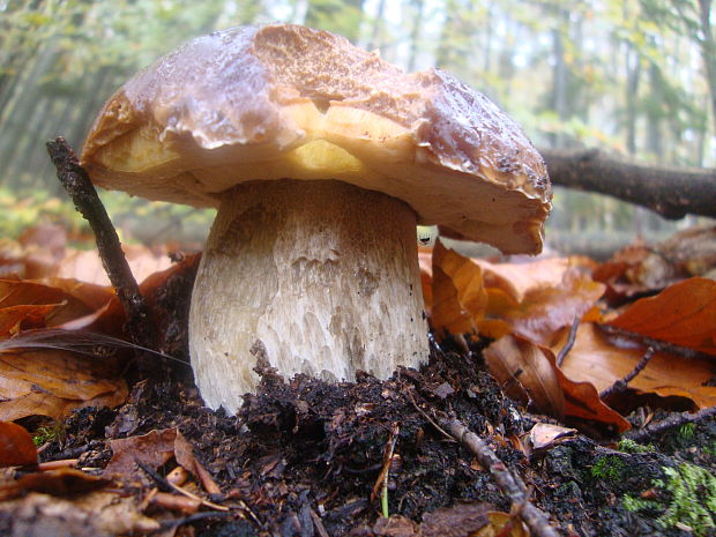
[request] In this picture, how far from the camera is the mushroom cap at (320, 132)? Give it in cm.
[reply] 14.6cm
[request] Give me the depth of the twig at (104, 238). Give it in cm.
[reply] 17.7cm
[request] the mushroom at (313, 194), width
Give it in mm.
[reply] 133mm
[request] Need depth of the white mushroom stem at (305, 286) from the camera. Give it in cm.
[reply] 17.4cm
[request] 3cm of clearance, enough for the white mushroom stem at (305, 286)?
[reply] nope
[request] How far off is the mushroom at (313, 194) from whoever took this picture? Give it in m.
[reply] 0.179m
